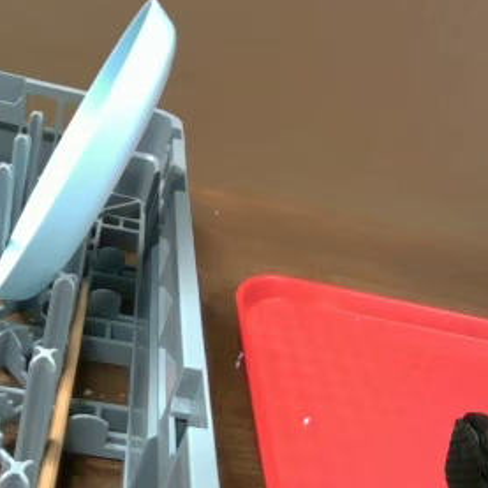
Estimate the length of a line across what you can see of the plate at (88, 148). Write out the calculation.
Real size ≈ 15.6 cm
Edges: (11, 301), (168, 15)
Size in pixels = √((168 − 11)² + (301 − 15)²) = 326 px
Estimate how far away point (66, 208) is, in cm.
24.0
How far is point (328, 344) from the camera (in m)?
0.423
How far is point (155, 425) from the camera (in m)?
0.243
